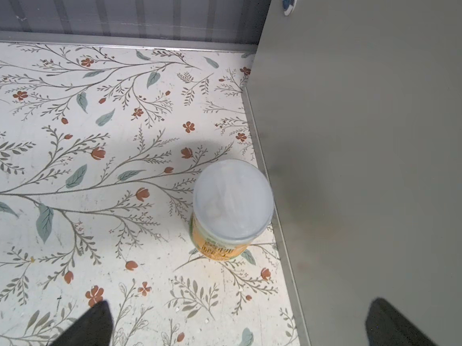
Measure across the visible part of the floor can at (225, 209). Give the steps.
Real size: about 7.3 cm
Opposite edges: (192, 207), (273, 213)
Apparent size = sqrt((273 - 192)^2 + (213 - 207)^2) = 81 px
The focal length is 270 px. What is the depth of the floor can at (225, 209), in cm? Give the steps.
Depth = focal length * real size / apparent size = 270 * 7.3 / 81 = 24.3 cm
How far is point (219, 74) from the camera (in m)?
0.435
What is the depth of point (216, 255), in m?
0.283
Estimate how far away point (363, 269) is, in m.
0.194
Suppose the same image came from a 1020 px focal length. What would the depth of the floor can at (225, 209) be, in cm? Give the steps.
Depth = focal length * real size / apparent size = 1020 * 7.3 / 81 = 91.9 cm
